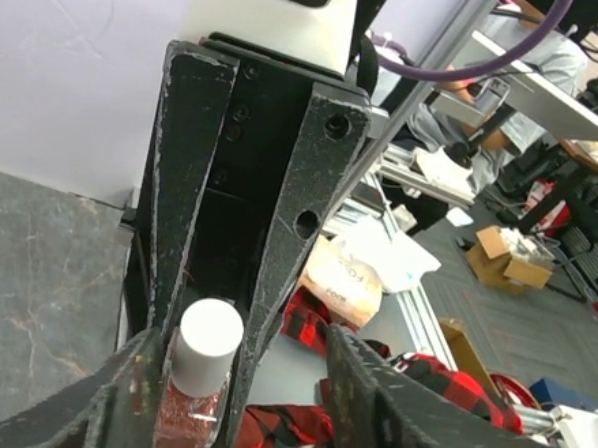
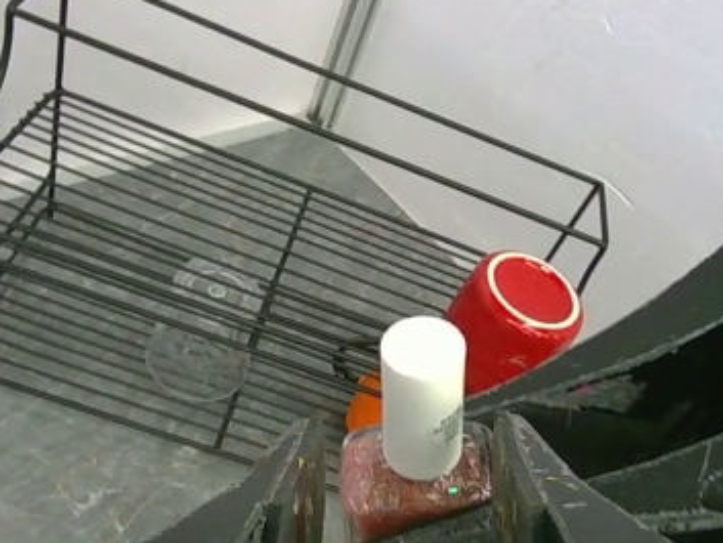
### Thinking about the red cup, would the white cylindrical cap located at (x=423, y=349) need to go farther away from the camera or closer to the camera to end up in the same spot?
farther

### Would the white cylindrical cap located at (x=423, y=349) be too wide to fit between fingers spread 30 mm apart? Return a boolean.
False

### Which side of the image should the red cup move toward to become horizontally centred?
left

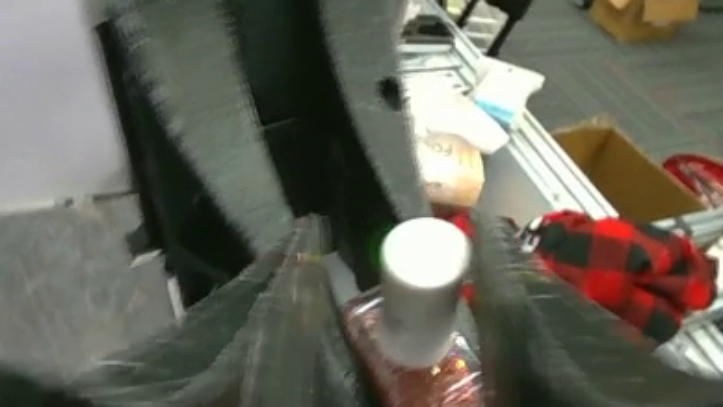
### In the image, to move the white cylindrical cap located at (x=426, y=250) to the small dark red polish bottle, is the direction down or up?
down

